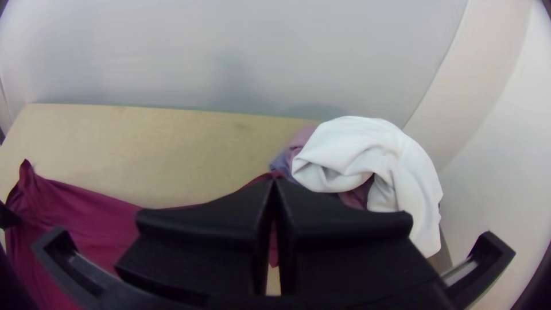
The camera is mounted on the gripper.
Operator: Estimate depth: the point at [236, 125]. In cm, please.
Robot: It's 39.7 cm away.
Operator: How far back from the lens is the point at [360, 167], in cm?
Robot: Around 21.5 cm.
Operator: Is distance camera to the point at [170, 172] smaller than 15 cm? True or false?
Robot: False
Operator: Distance of the point at [200, 153] from the lens, in cm?
Robot: Looks like 32.9 cm.
Operator: What's the distance to the point at [174, 90] from the camera position, in cm?
Robot: About 40.9 cm.
